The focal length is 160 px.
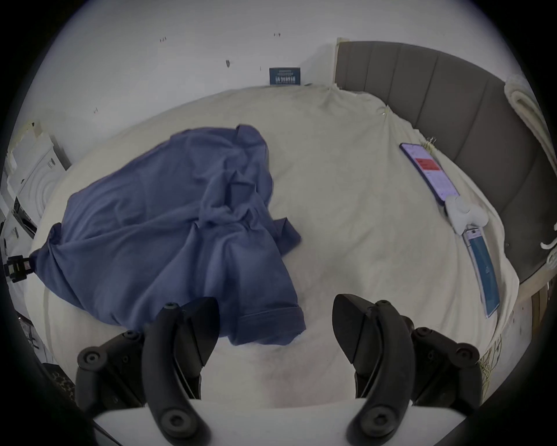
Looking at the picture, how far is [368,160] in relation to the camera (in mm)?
236

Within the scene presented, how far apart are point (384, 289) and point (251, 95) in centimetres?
73.5

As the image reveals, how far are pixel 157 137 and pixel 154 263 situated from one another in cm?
38.6

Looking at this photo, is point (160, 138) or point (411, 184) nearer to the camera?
point (411, 184)

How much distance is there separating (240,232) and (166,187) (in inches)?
7.78

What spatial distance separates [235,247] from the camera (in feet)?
0.593

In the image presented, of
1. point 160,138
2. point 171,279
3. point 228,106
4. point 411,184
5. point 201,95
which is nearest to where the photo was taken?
point 171,279

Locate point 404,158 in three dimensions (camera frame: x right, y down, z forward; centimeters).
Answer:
(24.6, -12.7, 24.6)

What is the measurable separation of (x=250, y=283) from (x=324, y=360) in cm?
10.4

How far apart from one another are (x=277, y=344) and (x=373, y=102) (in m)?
0.645

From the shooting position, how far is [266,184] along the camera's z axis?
0.201m

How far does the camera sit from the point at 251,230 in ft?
0.651

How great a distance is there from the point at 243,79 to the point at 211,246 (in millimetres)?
972

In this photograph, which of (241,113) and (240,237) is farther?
(241,113)

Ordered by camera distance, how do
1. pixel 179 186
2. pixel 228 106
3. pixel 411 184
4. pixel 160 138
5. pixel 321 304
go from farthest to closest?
1. pixel 228 106
2. pixel 160 138
3. pixel 179 186
4. pixel 411 184
5. pixel 321 304

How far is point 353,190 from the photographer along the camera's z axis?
0.200m

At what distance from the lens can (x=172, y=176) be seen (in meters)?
0.236

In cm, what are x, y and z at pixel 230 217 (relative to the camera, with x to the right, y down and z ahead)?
(-6.4, -0.9, 21.2)

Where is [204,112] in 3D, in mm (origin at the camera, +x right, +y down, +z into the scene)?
(-248, -373, 435)

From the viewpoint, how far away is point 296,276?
0.146 meters

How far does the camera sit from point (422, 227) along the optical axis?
165mm

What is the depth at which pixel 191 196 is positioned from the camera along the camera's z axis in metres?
0.249

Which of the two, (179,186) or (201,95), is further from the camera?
(201,95)
